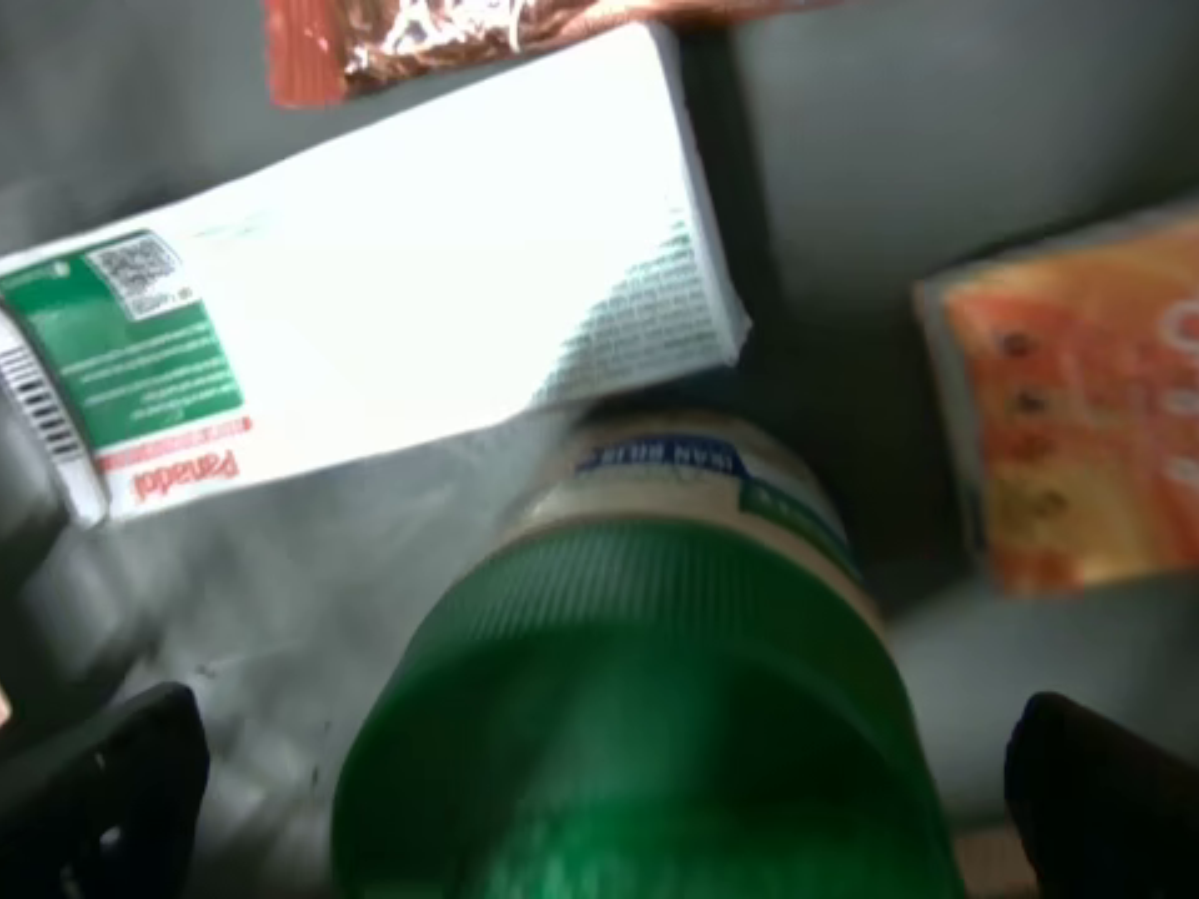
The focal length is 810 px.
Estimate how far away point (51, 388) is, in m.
0.143
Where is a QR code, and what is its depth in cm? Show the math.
Pixel: (136, 263)
Endpoints: (130, 238), (154, 312)
Span in pixels = sqrt((154 - 130)**2 + (312 - 238)**2) = 78 px
Physical span ~ 1.2 cm
Distance from the camera = focal length * physical span / span in pixels = 810 * 1.2 / 78 = 12.5 cm
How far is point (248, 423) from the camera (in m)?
0.141
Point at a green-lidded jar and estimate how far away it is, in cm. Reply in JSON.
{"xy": [635, 740], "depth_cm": 7.2}
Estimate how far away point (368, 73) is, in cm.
13.6
